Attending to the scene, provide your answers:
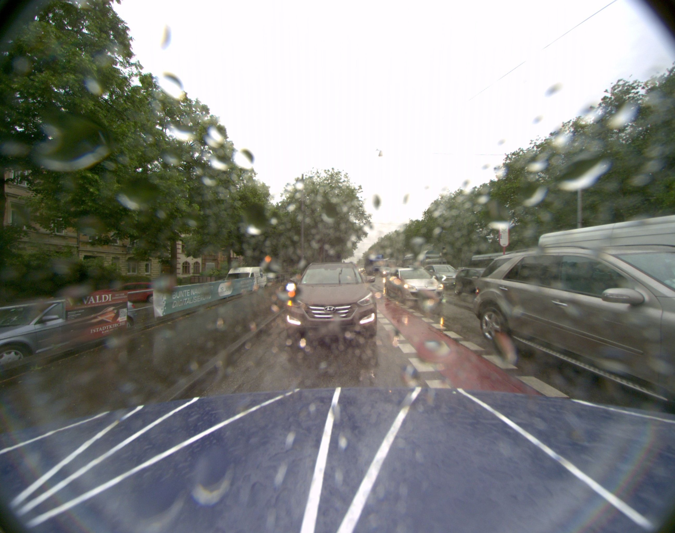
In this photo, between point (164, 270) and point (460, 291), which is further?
point (164, 270)

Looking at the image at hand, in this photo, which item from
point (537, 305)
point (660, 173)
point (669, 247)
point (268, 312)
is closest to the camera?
point (537, 305)

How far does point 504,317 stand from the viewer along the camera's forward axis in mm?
4046

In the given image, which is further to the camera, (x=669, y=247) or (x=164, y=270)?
(x=164, y=270)

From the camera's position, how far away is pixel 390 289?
1166cm

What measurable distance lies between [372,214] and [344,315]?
133 feet

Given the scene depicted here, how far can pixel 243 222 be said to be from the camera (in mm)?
28530

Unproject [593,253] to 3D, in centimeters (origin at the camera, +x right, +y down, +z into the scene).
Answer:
(605, -37, 564)

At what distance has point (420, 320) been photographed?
713 cm

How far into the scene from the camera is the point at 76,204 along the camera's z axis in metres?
7.66

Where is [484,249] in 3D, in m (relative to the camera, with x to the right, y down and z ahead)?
(34.33, -4.69, 55.85)

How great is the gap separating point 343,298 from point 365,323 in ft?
2.08

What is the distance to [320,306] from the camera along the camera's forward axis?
435cm

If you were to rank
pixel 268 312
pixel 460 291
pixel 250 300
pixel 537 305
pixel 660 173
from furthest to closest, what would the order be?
pixel 660 173, pixel 460 291, pixel 250 300, pixel 268 312, pixel 537 305

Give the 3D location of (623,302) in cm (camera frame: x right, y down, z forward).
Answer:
(300, 35, 250)

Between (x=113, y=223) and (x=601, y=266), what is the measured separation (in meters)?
13.1

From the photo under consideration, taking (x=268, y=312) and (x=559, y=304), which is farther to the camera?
(x=268, y=312)

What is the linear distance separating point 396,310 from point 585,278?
594cm

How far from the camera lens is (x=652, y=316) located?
7.31 feet

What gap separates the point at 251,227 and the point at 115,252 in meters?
16.4

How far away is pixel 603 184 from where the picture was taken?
32174 mm

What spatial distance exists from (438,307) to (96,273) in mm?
24623

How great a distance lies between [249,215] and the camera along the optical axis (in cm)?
2942
